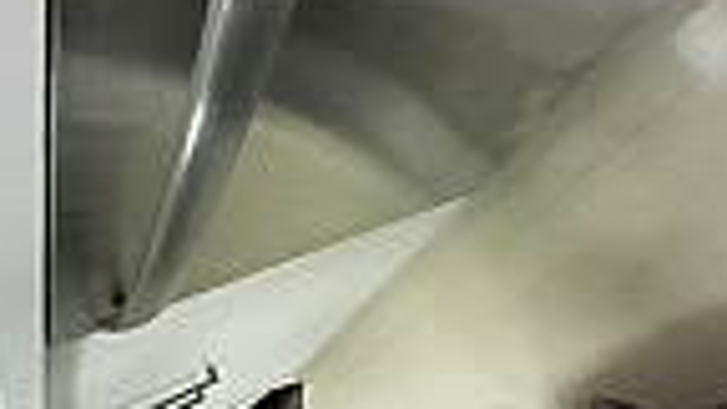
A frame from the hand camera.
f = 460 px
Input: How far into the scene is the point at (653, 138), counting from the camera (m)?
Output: About 0.738 m from the camera.
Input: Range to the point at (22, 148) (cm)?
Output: 23.6 cm or so.
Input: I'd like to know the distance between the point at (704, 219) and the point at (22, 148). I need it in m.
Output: The distance is about 0.858 m.
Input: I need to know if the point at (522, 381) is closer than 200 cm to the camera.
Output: yes
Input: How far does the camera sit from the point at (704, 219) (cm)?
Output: That's 71.0 cm.
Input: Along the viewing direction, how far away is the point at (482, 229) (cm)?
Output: Around 101.9 cm.
